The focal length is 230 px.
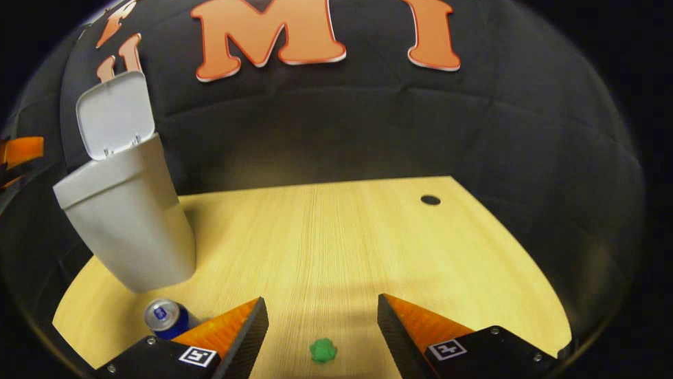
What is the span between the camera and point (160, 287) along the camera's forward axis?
0.25 metres

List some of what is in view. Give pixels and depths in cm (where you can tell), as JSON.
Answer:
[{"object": "white garbage bin", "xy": [131, 224], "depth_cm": 20.0}, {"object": "light wood-grain desktop", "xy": [339, 241], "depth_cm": 35.8}, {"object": "green crumpled paper", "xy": [324, 350], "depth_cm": 17.7}, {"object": "blue pop can", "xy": [165, 318]}]

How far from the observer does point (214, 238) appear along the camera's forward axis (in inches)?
14.75

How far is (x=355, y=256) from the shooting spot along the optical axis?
1.067 ft

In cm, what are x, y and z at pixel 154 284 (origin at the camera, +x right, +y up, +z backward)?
(-29.7, -17.2, -24.0)

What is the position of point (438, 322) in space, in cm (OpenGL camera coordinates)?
(5.8, -7.9, -9.1)

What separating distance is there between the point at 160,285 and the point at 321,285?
27.1cm

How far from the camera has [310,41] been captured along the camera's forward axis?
379 mm

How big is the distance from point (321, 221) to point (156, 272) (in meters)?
0.32

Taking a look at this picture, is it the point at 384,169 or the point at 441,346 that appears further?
the point at 384,169

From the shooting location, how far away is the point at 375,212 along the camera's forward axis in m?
0.43

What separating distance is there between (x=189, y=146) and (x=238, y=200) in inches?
8.51

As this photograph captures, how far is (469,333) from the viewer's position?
0.224ft

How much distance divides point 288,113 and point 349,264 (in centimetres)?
38.7

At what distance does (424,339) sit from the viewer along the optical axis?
0.254ft

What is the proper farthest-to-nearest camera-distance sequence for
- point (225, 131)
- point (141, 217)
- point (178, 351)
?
point (225, 131)
point (141, 217)
point (178, 351)

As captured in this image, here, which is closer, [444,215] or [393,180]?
[444,215]

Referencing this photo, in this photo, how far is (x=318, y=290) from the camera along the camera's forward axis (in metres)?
0.27
